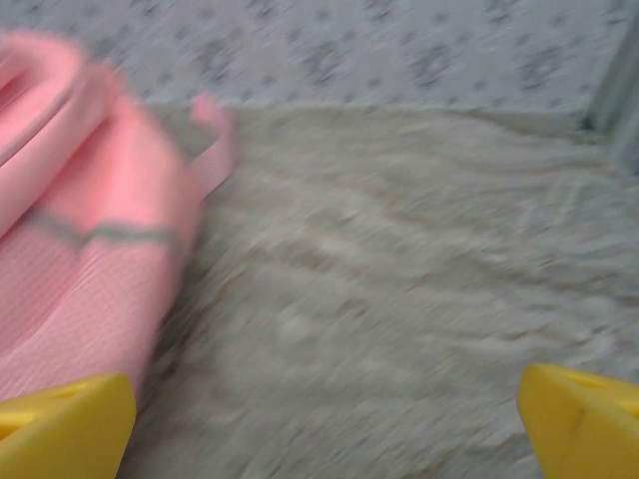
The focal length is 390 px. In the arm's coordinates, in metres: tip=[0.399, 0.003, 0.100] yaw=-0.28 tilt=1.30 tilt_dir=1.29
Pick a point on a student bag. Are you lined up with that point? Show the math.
Student bag: at (70, 249)
Where the gripper would land if lowered vertically: below the image
Error right in the image ≈ -0.102 m
Error up in the image ≈ 0.070 m
Image right, in the arm's axes = (cos(yaw), sin(yaw)) = (cos(-0.28), sin(-0.28)) = (0.961, -0.276)
Image up, in the arm's axes = (-sin(yaw), cos(yaw)) = (0.276, 0.961)
Move = error right × image right + error up × image up = -0.102 × (0.961, -0.276) + 0.070 × (0.276, 0.961) = (-0.079, 0.095) m
Goal = tip + move = (0.399, 0.003) + (-0.079, 0.095) = (0.320, 0.098) m
Distance to move = √((-0.079)² + 0.095²) = 0.124 m
Lined up (within 0.02 m)? 0.124 ≥ 0.02, so no
